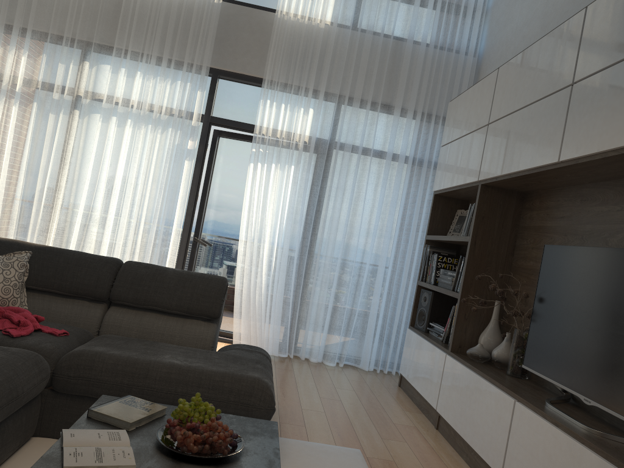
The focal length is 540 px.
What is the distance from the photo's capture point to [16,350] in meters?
2.25

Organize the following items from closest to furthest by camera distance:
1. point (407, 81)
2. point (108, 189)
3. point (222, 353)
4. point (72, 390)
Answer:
1. point (72, 390)
2. point (222, 353)
3. point (108, 189)
4. point (407, 81)

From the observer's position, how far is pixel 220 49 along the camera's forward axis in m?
4.96

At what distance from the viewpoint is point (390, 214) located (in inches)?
194

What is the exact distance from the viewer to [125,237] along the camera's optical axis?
4827mm

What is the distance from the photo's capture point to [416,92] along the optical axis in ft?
16.3

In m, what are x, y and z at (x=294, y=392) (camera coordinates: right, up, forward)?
(-0.13, -1.13, 3.87)

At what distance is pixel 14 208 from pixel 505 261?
4.11 meters

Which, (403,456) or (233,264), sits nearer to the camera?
(403,456)

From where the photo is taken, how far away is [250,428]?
2064mm

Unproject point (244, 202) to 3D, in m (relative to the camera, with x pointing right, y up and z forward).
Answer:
(-0.60, 0.28, 4.77)

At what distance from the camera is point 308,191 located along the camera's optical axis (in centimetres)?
497

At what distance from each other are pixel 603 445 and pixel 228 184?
3.95 m

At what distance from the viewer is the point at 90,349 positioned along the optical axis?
2475 mm

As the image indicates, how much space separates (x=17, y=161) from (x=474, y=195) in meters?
3.88

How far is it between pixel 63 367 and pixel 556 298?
242 cm

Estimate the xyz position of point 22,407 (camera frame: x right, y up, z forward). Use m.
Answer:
(-1.18, -0.71, 2.20)

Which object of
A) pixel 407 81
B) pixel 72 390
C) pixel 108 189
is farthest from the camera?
pixel 407 81

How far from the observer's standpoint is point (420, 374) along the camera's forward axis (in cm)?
406

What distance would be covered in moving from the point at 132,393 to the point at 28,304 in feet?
3.44

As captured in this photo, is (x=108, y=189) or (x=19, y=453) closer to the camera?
(x=19, y=453)

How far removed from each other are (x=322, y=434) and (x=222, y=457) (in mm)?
1529

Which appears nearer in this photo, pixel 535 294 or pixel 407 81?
pixel 535 294
